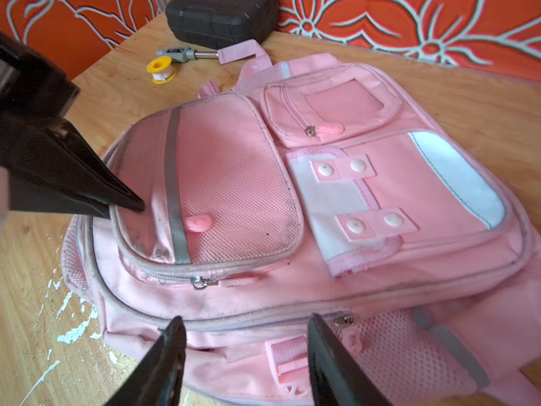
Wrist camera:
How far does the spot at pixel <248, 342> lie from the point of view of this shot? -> 16.4 cm
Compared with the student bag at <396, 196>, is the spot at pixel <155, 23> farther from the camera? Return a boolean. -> true
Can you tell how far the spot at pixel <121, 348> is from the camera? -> 16.3 cm
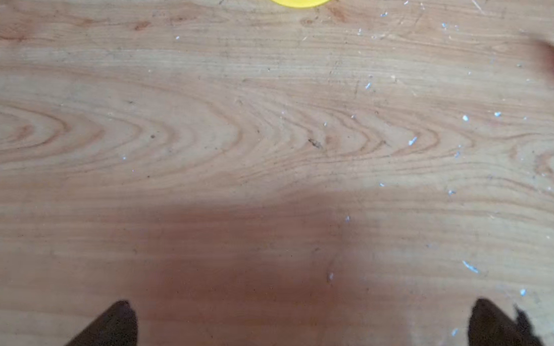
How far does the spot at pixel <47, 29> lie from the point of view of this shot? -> 19.7 cm
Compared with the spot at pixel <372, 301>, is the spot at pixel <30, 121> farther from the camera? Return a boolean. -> true
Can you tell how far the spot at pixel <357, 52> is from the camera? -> 18.6 cm
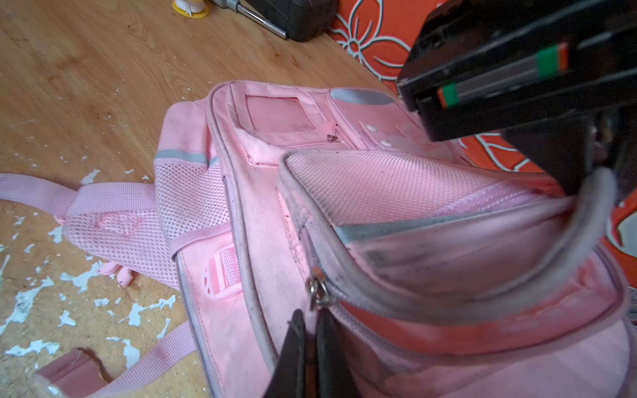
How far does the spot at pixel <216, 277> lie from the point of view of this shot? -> 14.6 cm
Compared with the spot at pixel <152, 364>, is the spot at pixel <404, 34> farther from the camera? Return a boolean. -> true
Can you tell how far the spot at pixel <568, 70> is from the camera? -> 5.5 cm
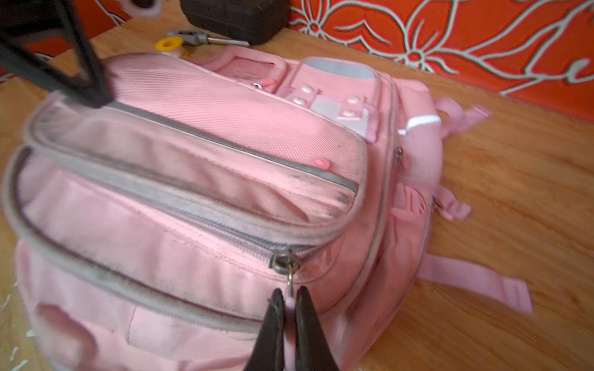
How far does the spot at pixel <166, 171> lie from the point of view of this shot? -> 11.9 cm
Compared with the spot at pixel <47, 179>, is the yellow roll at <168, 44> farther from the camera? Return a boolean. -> true
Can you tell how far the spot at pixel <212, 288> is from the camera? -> 11.0 cm
